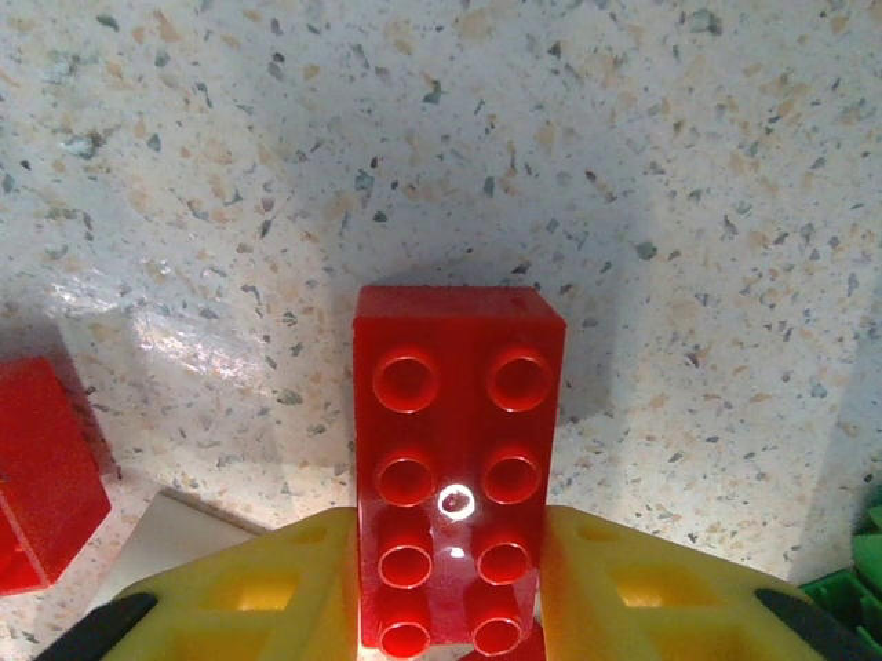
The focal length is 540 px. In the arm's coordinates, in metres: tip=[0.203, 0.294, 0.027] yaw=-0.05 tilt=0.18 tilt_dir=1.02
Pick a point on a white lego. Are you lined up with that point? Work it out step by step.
White lego: pixel (195, 529)
Going straight down, the gripper lands at: (451, 536)
Offset right in the image ~ -0.049 m
Offset up in the image ~ -0.004 m
Image right, in the arm's axes = (cos(yaw), sin(yaw)) = (cos(-0.05), sin(-0.05)) = (0.999, -0.050)
Image up, in the arm's axes = (-sin(yaw), cos(yaw)) = (0.050, 0.999)
Move = offset right * image right + offset up * image up = -0.049 * (0.999, -0.050) + (-0.004) * (0.050, 0.999) = (-0.049, -0.002) m
New position = tip + move = (0.203, 0.294) + (-0.049, -0.002) = (0.154, 0.292) m
Distance to move = sqrt((-0.049)**2 + (-0.002)**2) = 0.049 m
Lined up (within 0.02 m)? 0.049 >= 0.02, so no
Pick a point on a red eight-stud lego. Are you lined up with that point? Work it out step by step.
Red eight-stud lego: pixel (458, 415)
Going straight down, the gripper lands at: (451, 536)
Offset right in the image ~ 0.001 m
Offset up in the image ~ 0.025 m
Image right, in the arm's axes = (cos(yaw), sin(yaw)) = (cos(-0.05), sin(-0.05)) = (0.999, -0.050)
Image up, in the arm's axes = (-sin(yaw), cos(yaw)) = (0.050, 0.999)
Move = offset right * image right + offset up * image up = 0.001 * (0.999, -0.050) + 0.025 * (0.050, 0.999) = (0.002, 0.025) m
New position = tip + move = (0.203, 0.294) + (0.002, 0.025) = (0.205, 0.319) m
Distance to move = sqrt(0.002**2 + 0.025**2) = 0.025 m
Lined up (within 0.02 m)? 0.025 >= 0.02, so no
